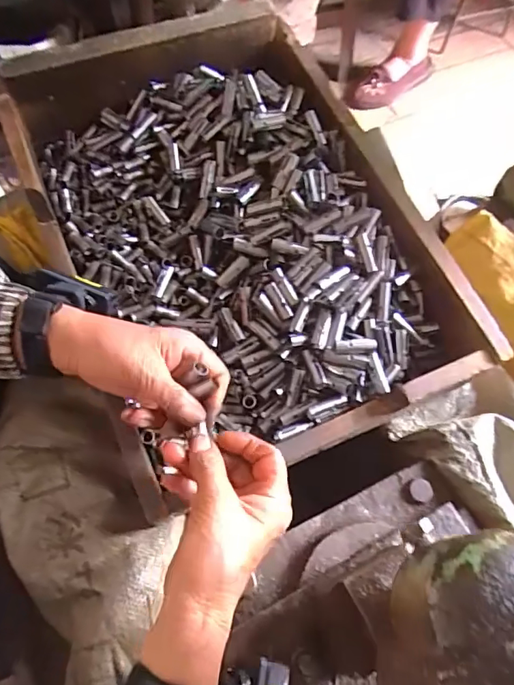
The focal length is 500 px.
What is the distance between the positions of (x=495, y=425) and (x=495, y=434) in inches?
0.46

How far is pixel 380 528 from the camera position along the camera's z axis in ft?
1.334

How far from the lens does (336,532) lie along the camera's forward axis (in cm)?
40.4

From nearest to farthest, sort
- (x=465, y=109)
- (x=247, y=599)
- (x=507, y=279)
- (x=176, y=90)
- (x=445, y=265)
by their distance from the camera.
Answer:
(x=247, y=599) < (x=445, y=265) < (x=176, y=90) < (x=507, y=279) < (x=465, y=109)

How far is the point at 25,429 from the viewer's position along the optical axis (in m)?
0.460

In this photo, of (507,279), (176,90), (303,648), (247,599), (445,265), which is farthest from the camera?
(507,279)

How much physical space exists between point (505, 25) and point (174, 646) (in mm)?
1771

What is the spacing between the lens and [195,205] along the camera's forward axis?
0.527 m

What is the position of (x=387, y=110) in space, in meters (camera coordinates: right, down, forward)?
(0.333, -0.594, 1.278)

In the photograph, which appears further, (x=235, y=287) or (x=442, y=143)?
(x=442, y=143)

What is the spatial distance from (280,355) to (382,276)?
0.403 feet

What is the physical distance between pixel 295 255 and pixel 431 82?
1094 millimetres

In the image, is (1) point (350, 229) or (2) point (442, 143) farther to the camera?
(2) point (442, 143)

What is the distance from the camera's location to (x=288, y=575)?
39.8 cm

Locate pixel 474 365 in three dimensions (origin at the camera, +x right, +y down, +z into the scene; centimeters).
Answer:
(18.5, 2.0, 42.8)

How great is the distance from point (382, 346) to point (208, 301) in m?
0.174

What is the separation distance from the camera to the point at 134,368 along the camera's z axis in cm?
36.1

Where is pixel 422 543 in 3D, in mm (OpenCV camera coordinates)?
(78, 94, 236)

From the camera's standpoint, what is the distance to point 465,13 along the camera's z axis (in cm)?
142.4

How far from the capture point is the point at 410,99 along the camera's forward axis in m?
1.287

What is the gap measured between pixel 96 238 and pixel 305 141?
0.781 feet

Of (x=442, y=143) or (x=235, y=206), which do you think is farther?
(x=442, y=143)

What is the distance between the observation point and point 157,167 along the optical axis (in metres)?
0.539
